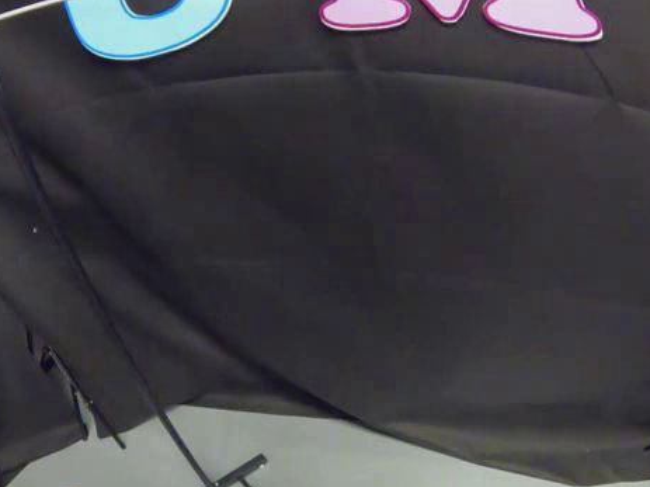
> How far into the scene is the surface at x=51, y=368, counting from the camera?
1029 mm
> Which one is more distant from the lens: the surface at x=361, y=396 or the surface at x=142, y=14?
the surface at x=361, y=396
> Which has the larger depth value, the surface at x=639, y=320 or the surface at x=285, y=25?
the surface at x=639, y=320
> Quick one: depth of the surface at x=32, y=407?
1029 mm
